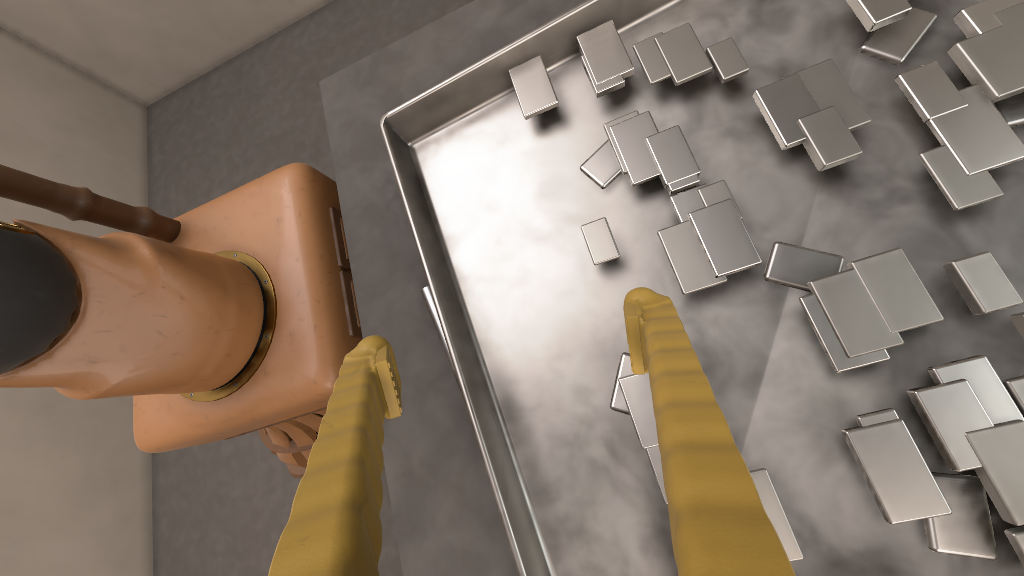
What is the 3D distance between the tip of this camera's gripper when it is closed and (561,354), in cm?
15.2

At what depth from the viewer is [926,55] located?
0.335m

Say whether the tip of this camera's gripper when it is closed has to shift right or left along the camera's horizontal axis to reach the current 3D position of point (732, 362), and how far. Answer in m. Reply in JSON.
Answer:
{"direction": "right", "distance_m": 0.198}

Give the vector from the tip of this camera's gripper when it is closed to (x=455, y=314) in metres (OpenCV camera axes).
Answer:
(-0.057, -0.006, 0.150)

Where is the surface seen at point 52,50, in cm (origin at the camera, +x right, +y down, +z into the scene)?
(-191.0, -98.7, 153.5)

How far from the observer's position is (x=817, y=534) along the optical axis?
29.1 centimetres

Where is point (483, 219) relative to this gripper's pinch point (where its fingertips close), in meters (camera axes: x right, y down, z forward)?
(-0.032, -0.112, 0.191)

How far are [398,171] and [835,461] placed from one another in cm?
47.8

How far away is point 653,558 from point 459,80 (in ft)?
1.652

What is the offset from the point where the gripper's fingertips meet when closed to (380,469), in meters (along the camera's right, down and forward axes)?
(-0.050, 0.036, -0.089)

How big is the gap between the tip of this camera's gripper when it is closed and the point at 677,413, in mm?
135

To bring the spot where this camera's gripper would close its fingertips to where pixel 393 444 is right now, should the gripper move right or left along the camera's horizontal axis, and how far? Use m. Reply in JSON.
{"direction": "left", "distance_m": 0.129}

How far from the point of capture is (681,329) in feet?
0.547

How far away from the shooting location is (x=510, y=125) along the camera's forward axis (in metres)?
0.437

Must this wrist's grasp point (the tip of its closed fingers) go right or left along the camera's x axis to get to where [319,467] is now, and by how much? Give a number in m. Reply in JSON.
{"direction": "left", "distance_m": 0.058}

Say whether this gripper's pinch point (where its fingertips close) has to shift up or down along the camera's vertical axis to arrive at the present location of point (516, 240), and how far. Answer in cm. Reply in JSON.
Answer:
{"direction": "up", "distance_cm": 8.6}

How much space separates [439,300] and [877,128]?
1.416 feet

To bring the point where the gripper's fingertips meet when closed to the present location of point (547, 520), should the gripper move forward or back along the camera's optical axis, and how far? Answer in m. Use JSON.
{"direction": "forward", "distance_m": 0.114}

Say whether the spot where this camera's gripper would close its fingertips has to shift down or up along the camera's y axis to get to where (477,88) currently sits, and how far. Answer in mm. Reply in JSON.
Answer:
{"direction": "up", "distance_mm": 264}

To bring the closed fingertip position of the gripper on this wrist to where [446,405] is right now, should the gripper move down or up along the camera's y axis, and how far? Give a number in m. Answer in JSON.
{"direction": "down", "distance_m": 0.093}
